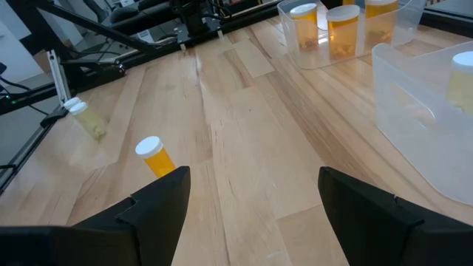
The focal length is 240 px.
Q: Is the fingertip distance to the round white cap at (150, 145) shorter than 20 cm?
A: Yes
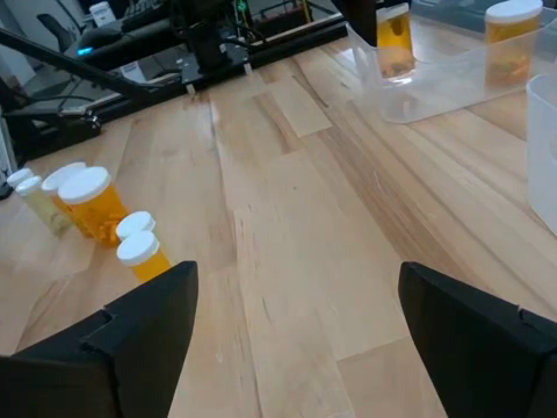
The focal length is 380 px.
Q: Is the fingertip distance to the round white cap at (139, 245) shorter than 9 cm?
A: No
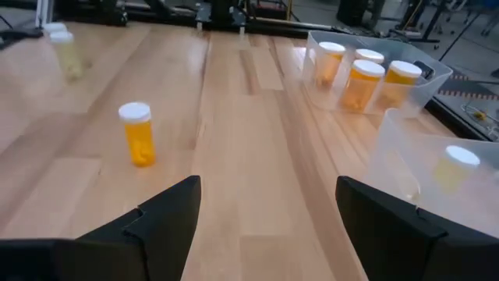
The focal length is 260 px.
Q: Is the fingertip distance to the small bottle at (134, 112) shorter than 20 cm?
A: Yes
